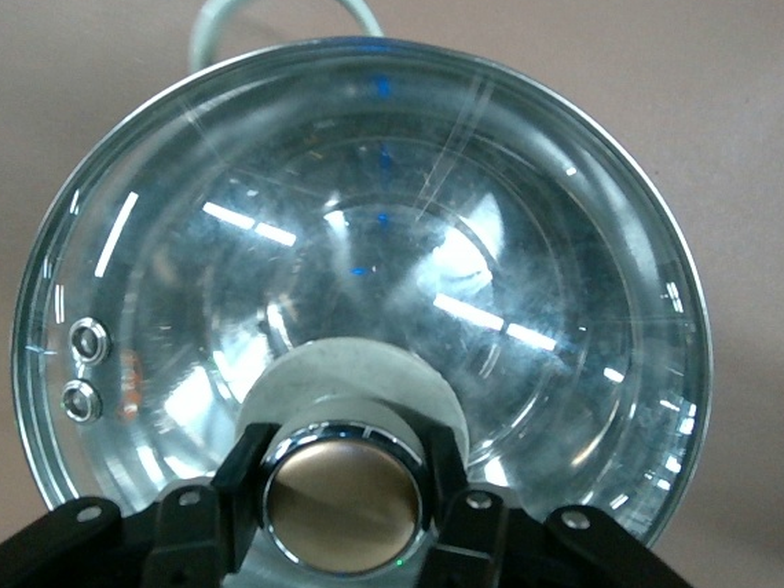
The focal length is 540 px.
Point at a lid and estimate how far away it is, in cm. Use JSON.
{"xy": [407, 196], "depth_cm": 20.0}
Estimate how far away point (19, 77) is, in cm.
31.1
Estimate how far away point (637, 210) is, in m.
0.184
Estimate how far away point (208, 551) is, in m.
0.090
